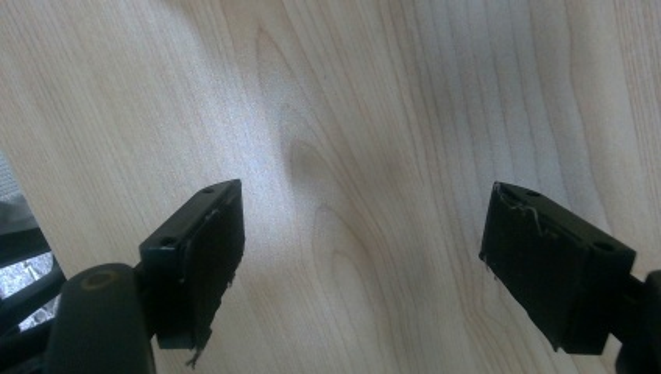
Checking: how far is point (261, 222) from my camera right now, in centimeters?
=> 15.0 centimeters.
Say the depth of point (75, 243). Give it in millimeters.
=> Estimated at 156 millimeters.
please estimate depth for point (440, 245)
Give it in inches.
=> About 5.9 inches from the camera.
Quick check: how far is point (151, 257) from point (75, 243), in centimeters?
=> Straight line: 12.6 centimeters.
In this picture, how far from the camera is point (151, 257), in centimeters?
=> Point (151, 257) sits about 6.3 centimeters away.
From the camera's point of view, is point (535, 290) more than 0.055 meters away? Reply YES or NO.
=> YES.
